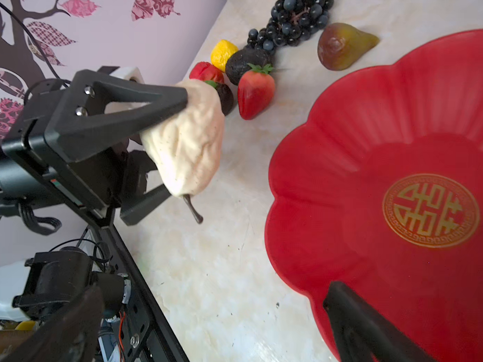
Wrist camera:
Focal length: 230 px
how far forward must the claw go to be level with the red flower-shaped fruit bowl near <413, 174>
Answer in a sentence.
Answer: To be level with the red flower-shaped fruit bowl near <413, 174>, the gripper must still advance 5.0 inches.
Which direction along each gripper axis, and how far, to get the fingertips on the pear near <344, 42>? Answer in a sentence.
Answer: For the jaws to reach the pear near <344, 42>, they need to travel 6.1 inches right, 3.4 inches up and 9.9 inches forward.
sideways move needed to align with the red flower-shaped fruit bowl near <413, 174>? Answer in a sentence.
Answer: The horizontal offset in the image from the tool tip to the red flower-shaped fruit bowl near <413, 174> is 7.1 inches right.
